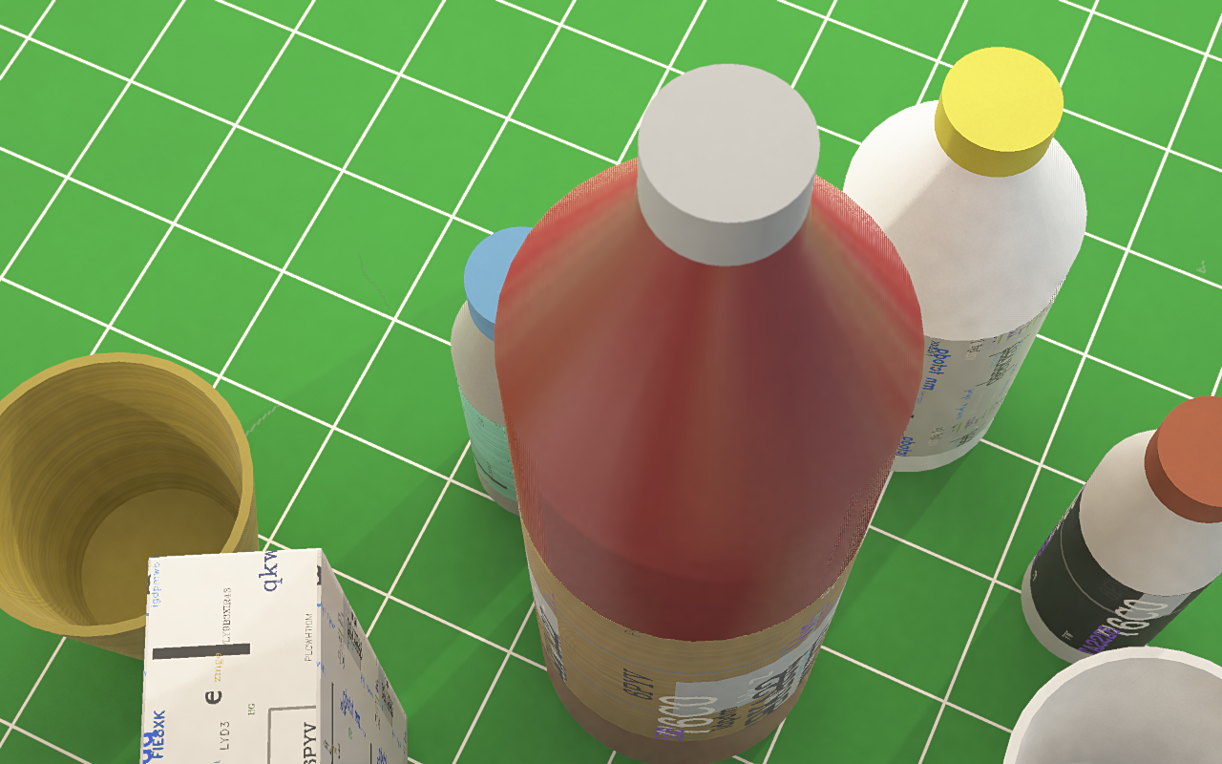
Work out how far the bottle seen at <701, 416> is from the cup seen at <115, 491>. 0.314 metres
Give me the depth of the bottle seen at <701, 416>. 0.339 metres
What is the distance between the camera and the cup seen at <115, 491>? 0.596 metres
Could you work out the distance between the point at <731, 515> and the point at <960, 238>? 0.156 metres
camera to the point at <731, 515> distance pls 0.355 metres
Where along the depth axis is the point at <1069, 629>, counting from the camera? 0.561 metres
